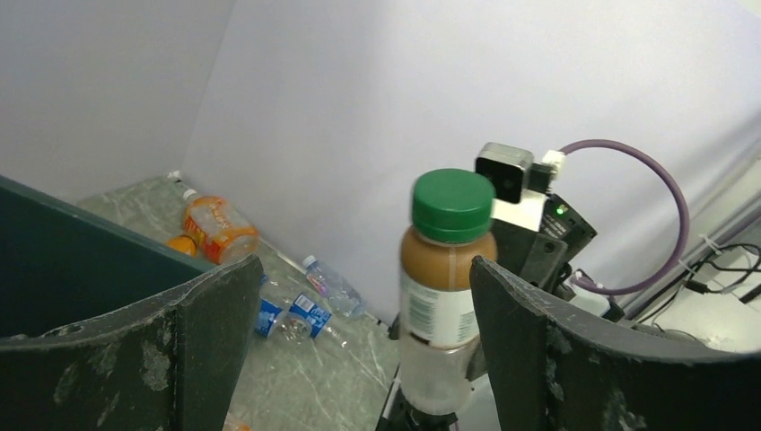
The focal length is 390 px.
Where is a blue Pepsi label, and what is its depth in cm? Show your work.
Position in the image: (305, 309)
Endpoints: (292, 305), (323, 326)
Size in the image = √((323 − 292)² + (326 − 305)²) = 37 px
True size ≈ 7.3 cm
Distance from the camera = focal length × true size ÷ size in the image = 390 × 7.3 ÷ 37 = 76.9 cm
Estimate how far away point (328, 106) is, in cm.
81.5
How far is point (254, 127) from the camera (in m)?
0.880
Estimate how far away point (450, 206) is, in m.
0.181
